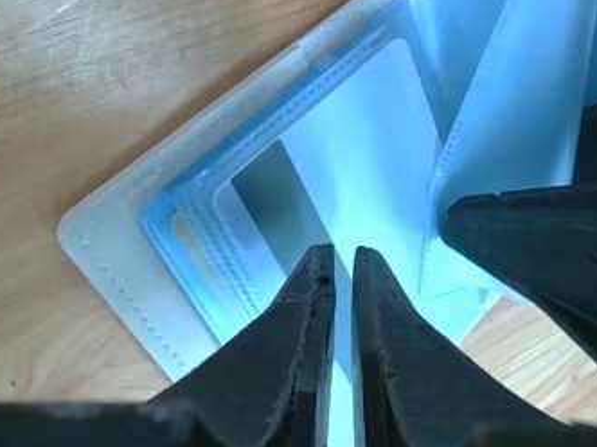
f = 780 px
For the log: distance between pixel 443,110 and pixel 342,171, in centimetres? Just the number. 3.1
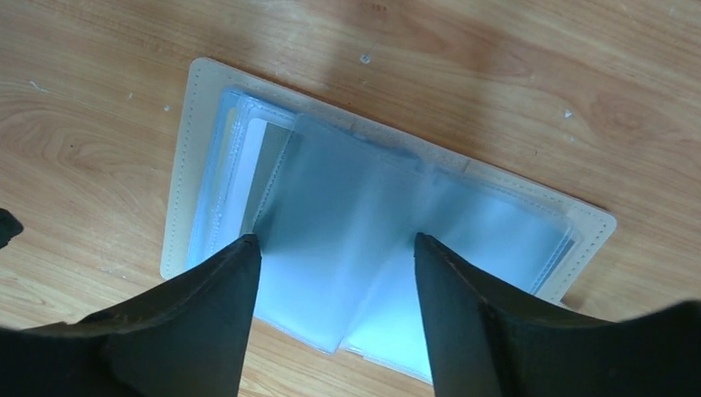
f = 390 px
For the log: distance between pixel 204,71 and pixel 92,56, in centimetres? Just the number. 4.3
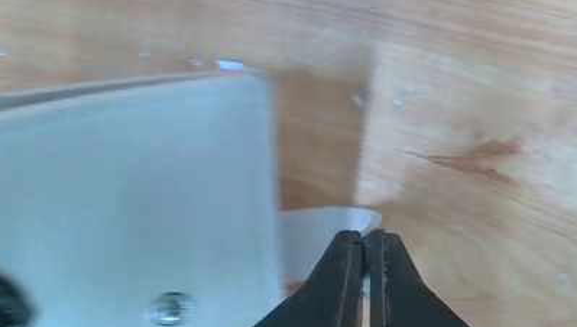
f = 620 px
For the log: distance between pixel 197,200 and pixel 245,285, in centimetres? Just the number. 2.5
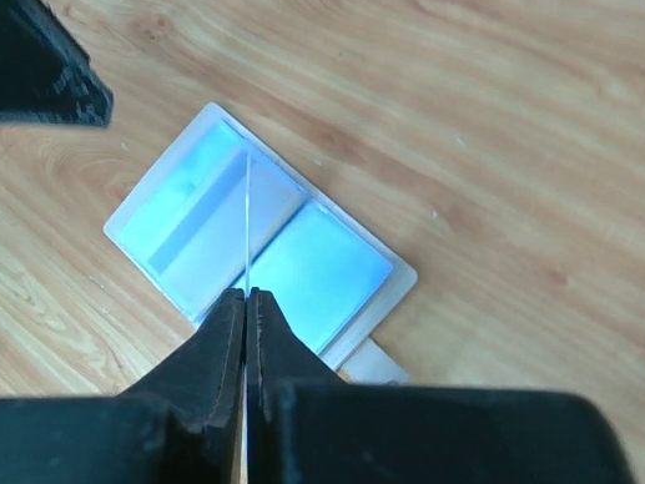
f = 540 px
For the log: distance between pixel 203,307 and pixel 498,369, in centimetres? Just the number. 15.3
